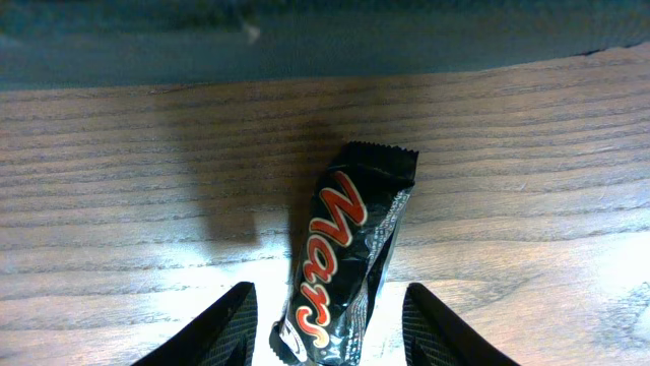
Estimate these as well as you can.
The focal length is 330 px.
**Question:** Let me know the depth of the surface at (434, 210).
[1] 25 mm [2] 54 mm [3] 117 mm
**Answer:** [3]

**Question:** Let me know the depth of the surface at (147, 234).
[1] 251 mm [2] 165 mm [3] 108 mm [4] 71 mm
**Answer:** [3]

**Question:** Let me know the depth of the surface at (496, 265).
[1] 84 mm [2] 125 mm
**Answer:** [2]

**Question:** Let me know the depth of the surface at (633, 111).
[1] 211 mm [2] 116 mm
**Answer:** [2]

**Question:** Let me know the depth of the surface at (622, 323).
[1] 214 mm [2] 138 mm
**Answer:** [2]

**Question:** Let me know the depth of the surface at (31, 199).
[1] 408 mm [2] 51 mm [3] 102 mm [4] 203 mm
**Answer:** [3]

